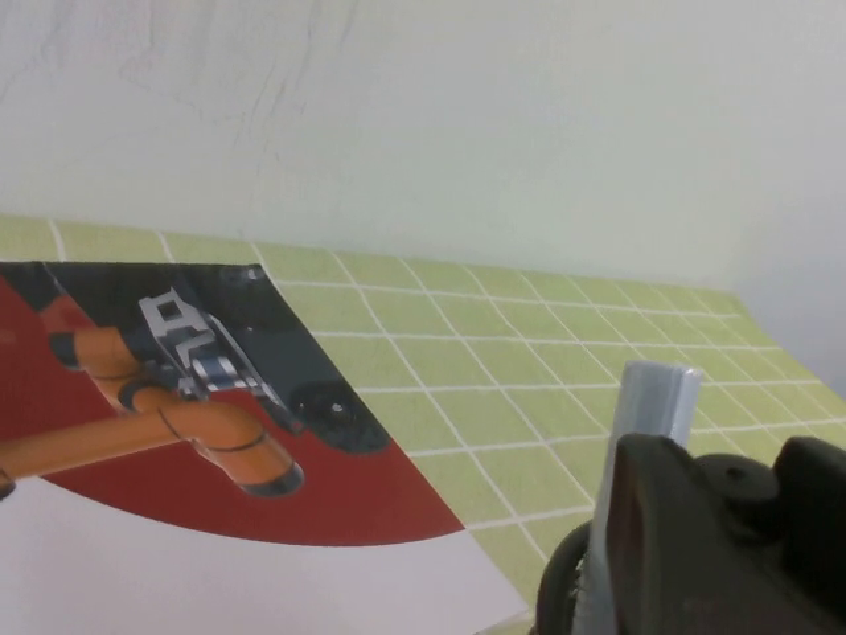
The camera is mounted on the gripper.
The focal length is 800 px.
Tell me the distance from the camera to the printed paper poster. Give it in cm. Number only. 28.0
